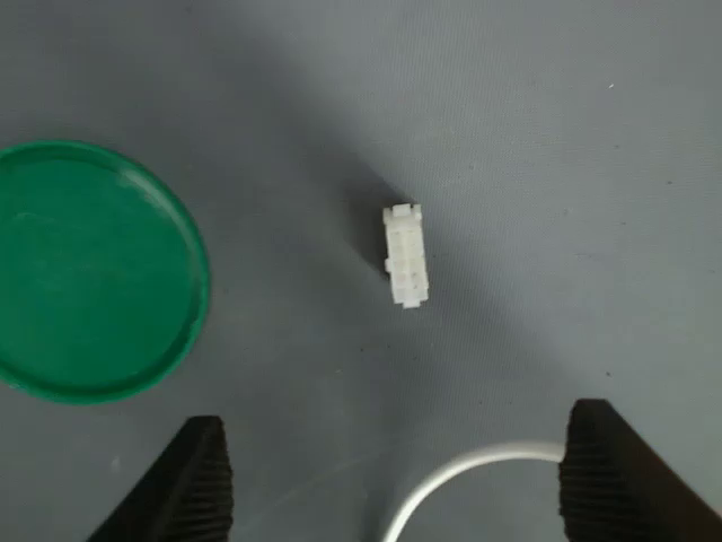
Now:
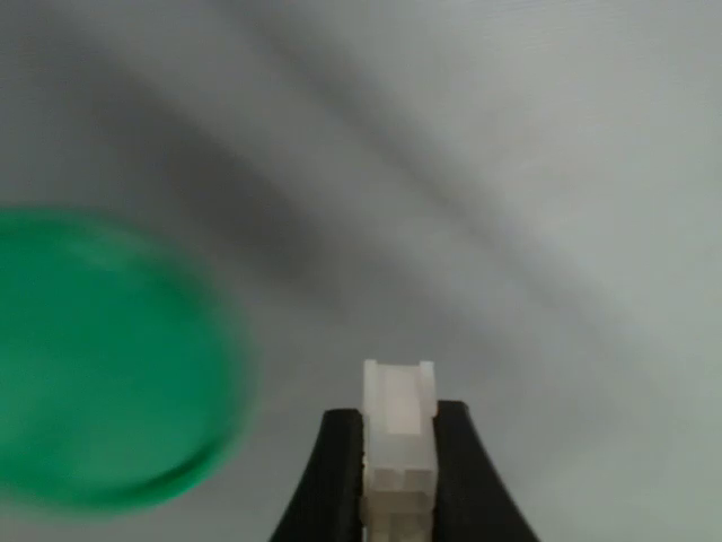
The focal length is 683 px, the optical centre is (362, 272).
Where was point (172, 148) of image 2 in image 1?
[164, 125]
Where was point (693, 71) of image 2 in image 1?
[516, 99]
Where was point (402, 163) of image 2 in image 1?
[320, 148]
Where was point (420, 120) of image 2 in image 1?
[333, 119]
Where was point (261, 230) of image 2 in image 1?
[220, 190]
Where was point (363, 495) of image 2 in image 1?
on the gripper
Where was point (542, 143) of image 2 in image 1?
[416, 142]
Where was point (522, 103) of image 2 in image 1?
[402, 113]
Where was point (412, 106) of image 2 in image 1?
[327, 109]
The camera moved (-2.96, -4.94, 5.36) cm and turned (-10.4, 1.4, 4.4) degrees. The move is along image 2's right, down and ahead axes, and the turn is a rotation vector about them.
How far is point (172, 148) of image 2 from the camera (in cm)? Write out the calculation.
In image 1: (164, 125)
Lens distortion: small
Without the rotation = (164, 125) rotated by (10.4, -1.4, -4.4) degrees = (118, 5)
Disparity in y = 5 - 148 = -143 px
Pixels from centre = 5 - 272 = -267 px
Depth = (focal length * move down - pixels from centre * move ahead) / disparity = (683 * (-4.94) - (-267) * 5.36) / (-143) = (-3374.02 - (-1431.12)) / (-143) = -1942.9 / (-143) = 13.6 cm
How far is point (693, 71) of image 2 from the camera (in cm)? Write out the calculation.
In image 1: (516, 99)
Lens distortion: small
Without the rotation = (516, 99) rotated by (10.4, -1.4, -4.4) degrees = (489, -51)
Disparity in x = 489 - 693 = -204 px
Pixels from centre = 489 - 362 = 127 px
Depth = (focal length * move right - pixels from centre * move ahead) / disparity = (683 * (-2.96) - 127 * 5.36) / (-204) = (-2021.68 - 680.72) / (-204) = -2702.4 / (-204) = 13.2 cm
